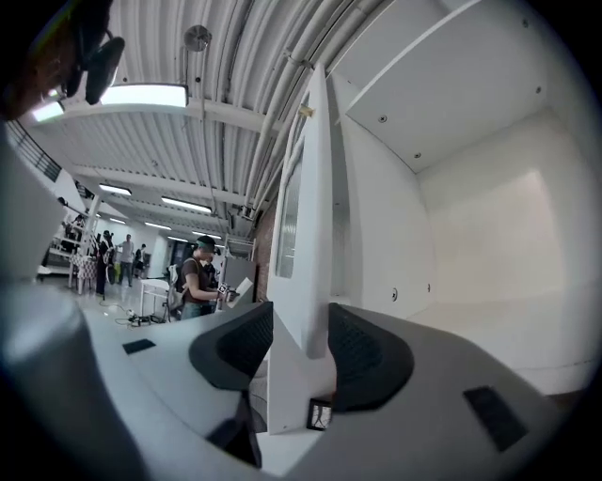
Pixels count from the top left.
**Question:** Please determine how far apart the spot at (396, 225) and the spot at (220, 167) are.
(A) 130 cm
(B) 269 cm
(C) 558 cm
**Answer:** (B)

**Question:** Please determine how far apart the spot at (343, 128) and the spot at (386, 276) are.
(A) 20 cm
(B) 5 cm
(C) 8 cm
(D) 12 cm
**Answer:** (A)

**Question:** Please determine how far apart the spot at (179, 162) and the spot at (350, 309) are.
(A) 179 cm
(B) 915 cm
(C) 308 cm
(D) 531 cm
**Answer:** (C)

